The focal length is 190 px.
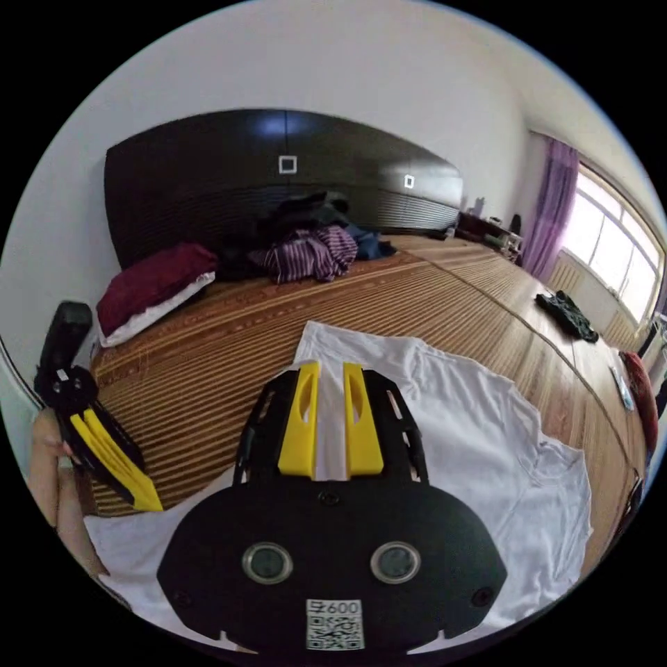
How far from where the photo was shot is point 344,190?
90.7 centimetres

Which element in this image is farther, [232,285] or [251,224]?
[251,224]

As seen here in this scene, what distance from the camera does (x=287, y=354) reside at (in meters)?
0.353

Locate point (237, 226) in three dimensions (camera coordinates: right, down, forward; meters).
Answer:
(-0.437, -0.520, 0.751)

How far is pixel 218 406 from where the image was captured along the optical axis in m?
0.269

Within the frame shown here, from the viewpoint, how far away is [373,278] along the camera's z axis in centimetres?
58.0

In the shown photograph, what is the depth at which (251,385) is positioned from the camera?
0.986ft

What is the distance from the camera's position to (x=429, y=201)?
124.0 cm

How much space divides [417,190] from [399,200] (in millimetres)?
222

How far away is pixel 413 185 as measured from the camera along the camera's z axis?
1.090 meters

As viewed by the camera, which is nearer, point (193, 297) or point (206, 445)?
point (206, 445)

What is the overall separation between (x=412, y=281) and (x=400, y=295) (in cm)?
12.3

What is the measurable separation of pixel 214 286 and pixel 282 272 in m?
0.226

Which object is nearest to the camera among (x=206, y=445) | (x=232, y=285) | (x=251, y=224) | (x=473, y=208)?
(x=206, y=445)

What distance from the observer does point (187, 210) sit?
0.585 metres

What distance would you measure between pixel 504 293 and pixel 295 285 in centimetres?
83.3

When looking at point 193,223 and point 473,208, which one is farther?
point 473,208

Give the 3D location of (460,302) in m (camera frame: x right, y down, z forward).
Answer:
(0.390, -0.114, 0.519)

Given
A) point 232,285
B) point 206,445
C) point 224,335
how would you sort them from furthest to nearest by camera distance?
1. point 232,285
2. point 224,335
3. point 206,445

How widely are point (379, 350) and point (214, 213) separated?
89.5 cm

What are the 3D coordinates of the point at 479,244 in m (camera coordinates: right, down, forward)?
(1.358, -0.883, 1.377)

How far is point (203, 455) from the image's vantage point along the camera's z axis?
0.694ft

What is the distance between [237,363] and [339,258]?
43.1 cm
